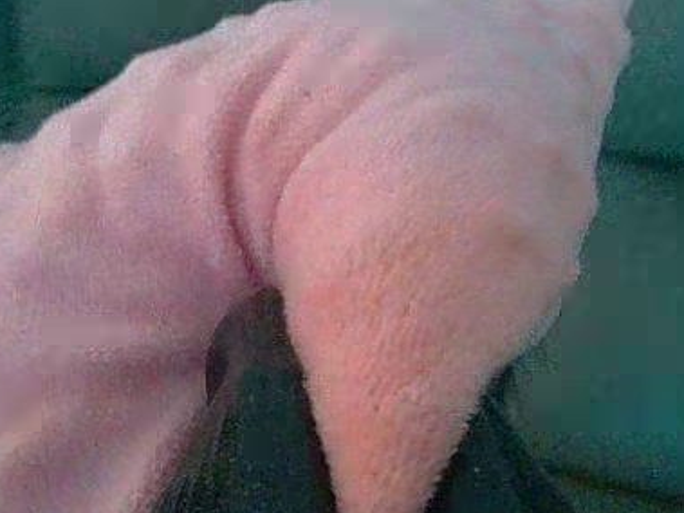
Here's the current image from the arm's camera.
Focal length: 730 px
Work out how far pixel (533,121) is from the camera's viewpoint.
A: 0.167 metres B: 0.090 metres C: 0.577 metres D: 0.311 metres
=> B: 0.090 metres
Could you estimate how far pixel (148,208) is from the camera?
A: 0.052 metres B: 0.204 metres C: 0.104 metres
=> C: 0.104 metres
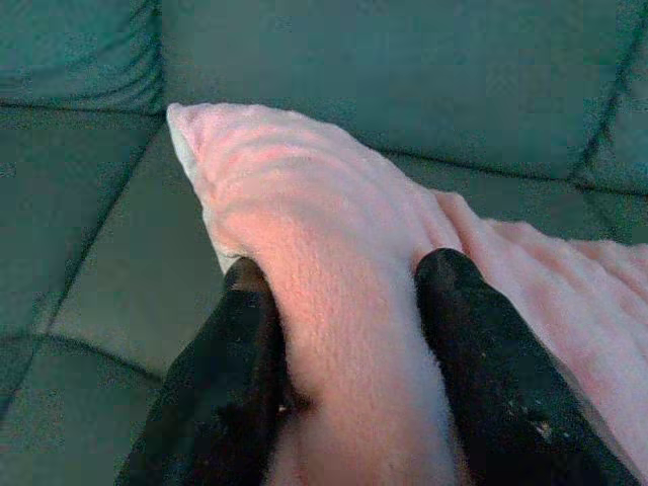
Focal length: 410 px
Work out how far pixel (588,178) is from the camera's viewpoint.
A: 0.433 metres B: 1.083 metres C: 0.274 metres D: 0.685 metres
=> A: 0.433 metres
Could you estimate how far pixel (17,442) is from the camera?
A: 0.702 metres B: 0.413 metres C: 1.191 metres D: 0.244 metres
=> D: 0.244 metres
